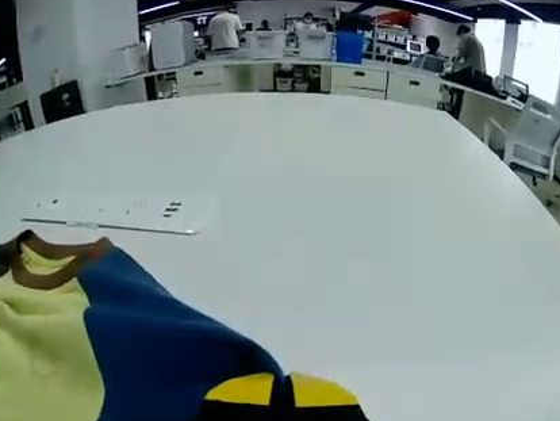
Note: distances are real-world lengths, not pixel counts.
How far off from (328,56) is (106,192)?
2022mm

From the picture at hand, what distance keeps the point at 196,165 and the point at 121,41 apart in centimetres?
299.3

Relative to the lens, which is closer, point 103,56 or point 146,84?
point 103,56

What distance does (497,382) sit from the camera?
4.51 inches

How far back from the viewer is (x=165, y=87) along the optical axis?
123.36 inches

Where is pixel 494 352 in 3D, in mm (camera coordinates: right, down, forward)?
(144, 89, 132)

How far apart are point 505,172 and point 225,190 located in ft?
1.456

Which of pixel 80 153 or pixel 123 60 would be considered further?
pixel 123 60

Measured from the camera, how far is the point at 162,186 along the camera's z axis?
0.317 metres

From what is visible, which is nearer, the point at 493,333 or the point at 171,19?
the point at 493,333

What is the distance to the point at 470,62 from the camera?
301.2cm

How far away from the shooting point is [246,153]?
384 millimetres

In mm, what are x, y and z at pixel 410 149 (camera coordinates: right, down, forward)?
(203, -99, 407)

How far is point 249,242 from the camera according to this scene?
0.229 metres

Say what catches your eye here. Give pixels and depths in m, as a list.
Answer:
- garment (153, 356): 0.119 m

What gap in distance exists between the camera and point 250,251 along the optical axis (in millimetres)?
222

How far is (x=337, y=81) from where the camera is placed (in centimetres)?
181.6

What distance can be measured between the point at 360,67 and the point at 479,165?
5.424 feet
